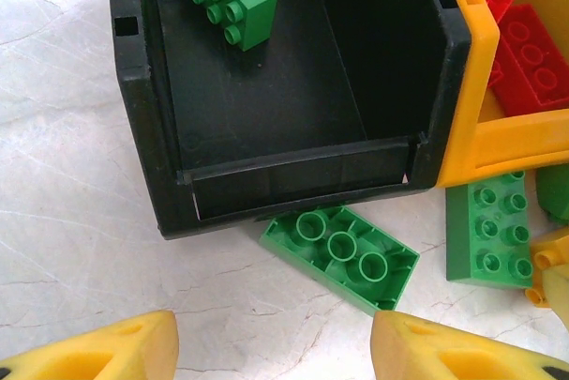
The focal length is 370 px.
Q: If the image were mirrored left-to-right, which side would the red lego at pixel (x=538, y=83) be on relative to the green block at pixel (x=336, y=248), left or right?
A: left
Q: Which way, right or left in the camera's view, would the green lego at pixel (x=486, y=215) move if kicked on the side turned away from the green block at pixel (x=336, y=248)?
A: left
Q: To tow the green lego at pixel (x=486, y=215) toward the nearer side edge of the picture, do you pull it right?
A: yes
